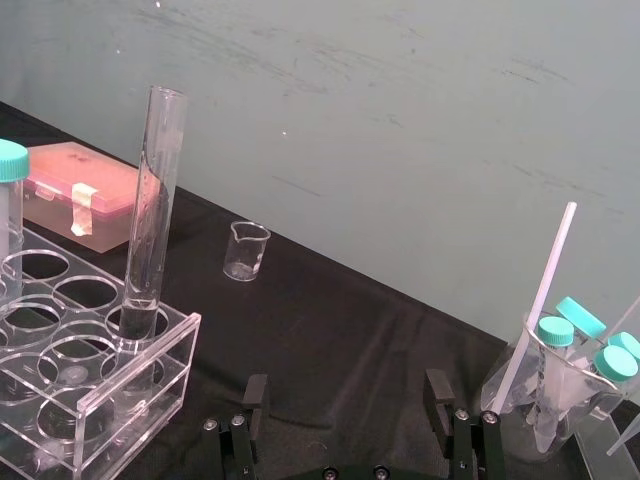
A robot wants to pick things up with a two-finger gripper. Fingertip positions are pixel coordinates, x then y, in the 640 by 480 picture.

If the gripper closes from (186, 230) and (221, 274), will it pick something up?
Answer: No

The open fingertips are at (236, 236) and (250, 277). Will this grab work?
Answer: Yes

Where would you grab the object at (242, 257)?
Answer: [[214, 248], [272, 263]]

